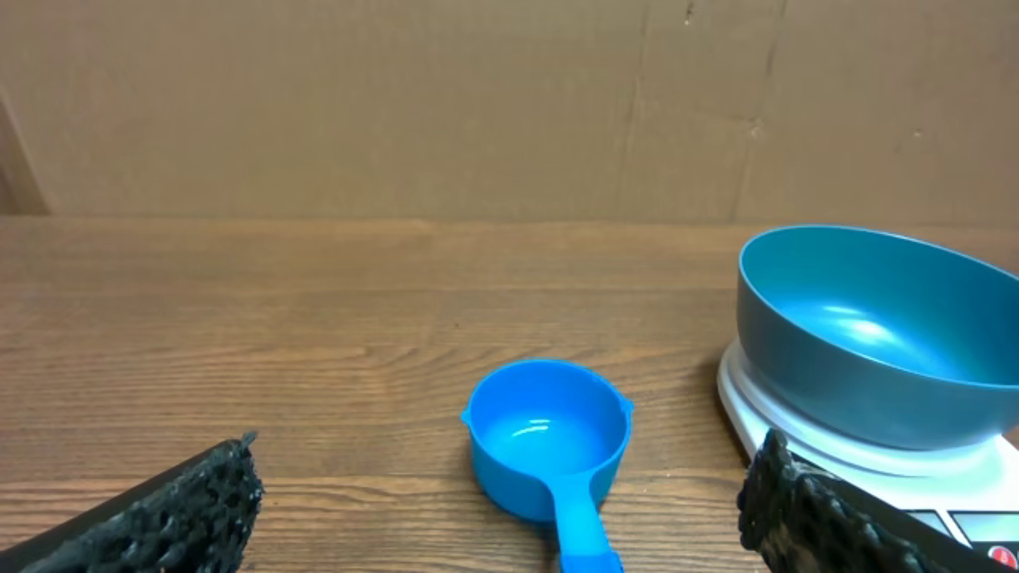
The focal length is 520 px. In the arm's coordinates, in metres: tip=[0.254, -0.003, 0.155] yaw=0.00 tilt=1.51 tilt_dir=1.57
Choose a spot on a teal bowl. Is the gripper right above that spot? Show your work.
Teal bowl: pixel (879, 315)
Spot straight below the gripper: below the picture
Error right in the picture ≈ 0.262 m
Error up in the picture ≈ 0.235 m
Picture right, in the arm's axes = (cos(yaw), sin(yaw)) = (cos(0.00), sin(0.00)) = (1.000, 0.000)
Picture up, in the arm's axes = (-sin(yaw), cos(yaw)) = (0.000, 1.000)
Move = error right × picture right + error up × picture up = 0.262 × (1.000, 0.000) + 0.235 × (0.000, 1.000) = (0.262, 0.235) m
New position = tip + move = (0.254, -0.003) + (0.262, 0.235) = (0.516, 0.232) m
Distance to move = √(0.262² + 0.235²) = 0.352 m
Lined up (within 0.02 m)? 0.352 ≥ 0.02, so no
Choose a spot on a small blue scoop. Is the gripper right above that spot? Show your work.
Small blue scoop: pixel (546, 414)
Spot straight below the gripper: below the picture
Error right in the picture ≈ 0.029 m
Error up in the picture ≈ 0.172 m
Picture right, in the arm's axes = (cos(yaw), sin(yaw)) = (cos(0.00), sin(0.00)) = (1.000, 0.000)
Picture up, in the arm's axes = (-sin(yaw), cos(yaw)) = (0.000, 1.000)
Move = error right × picture right + error up × picture up = 0.029 × (1.000, 0.000) + 0.172 × (0.000, 1.000) = (0.029, 0.172) m
New position = tip + move = (0.254, -0.003) + (0.029, 0.172) = (0.283, 0.169) m
Distance to move = √(0.029² + 0.172²) = 0.174 m
Lined up (within 0.02 m)? 0.174 ≥ 0.02, so no
